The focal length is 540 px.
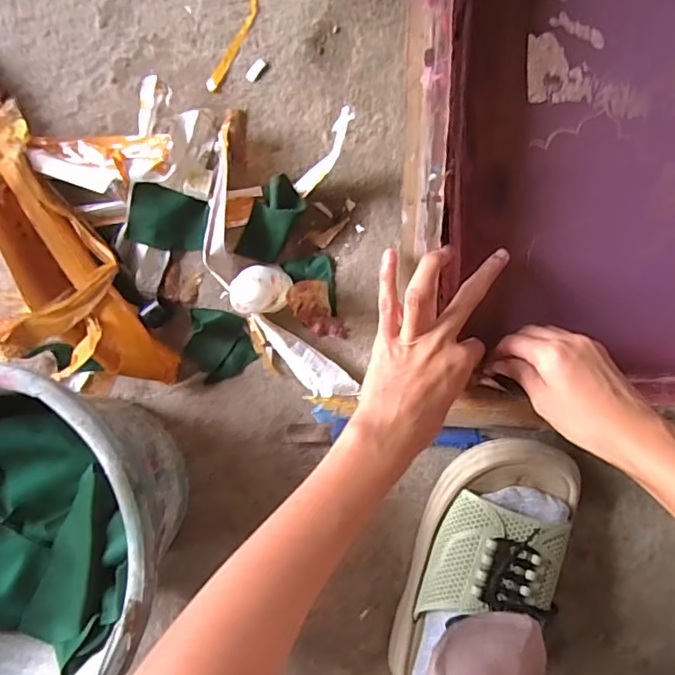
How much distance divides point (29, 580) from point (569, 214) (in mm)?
503

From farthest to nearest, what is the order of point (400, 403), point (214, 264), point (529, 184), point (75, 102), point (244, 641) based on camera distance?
point (75, 102)
point (214, 264)
point (529, 184)
point (400, 403)
point (244, 641)

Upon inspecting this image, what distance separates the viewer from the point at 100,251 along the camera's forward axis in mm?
470

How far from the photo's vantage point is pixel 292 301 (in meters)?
0.458

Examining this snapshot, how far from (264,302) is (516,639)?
0.891 ft

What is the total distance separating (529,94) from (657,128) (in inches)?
3.51

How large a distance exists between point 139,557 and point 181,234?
11.07 inches

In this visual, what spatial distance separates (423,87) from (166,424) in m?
0.359

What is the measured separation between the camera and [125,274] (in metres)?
0.490

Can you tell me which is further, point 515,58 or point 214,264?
point 214,264

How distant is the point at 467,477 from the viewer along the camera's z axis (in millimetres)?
436

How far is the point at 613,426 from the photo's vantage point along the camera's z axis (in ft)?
1.087

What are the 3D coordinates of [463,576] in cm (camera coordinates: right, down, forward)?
(9.6, 18.2, 41.3)

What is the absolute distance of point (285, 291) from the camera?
1.492ft

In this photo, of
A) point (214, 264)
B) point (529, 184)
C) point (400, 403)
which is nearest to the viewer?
point (400, 403)

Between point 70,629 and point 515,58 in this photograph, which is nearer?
point 515,58

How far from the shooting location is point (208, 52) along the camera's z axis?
0.485 m

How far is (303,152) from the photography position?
476 mm

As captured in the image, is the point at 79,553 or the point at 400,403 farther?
the point at 79,553

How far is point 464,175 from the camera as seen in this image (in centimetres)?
38.7

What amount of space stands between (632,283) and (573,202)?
81 mm

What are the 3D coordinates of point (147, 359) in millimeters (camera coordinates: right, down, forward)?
(-167, 19, 472)

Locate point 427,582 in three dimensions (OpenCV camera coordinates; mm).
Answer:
(73, 198, 440)
